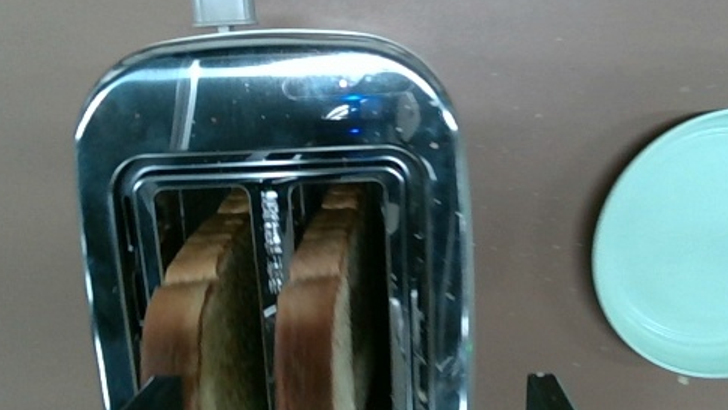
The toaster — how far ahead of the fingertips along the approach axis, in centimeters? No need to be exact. About 5cm.
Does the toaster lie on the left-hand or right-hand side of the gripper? I'm going with left.
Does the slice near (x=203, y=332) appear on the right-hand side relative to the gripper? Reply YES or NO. NO
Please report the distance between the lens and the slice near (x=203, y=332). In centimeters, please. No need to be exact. Around 19cm.
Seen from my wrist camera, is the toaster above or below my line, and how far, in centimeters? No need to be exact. Jog 8cm up.
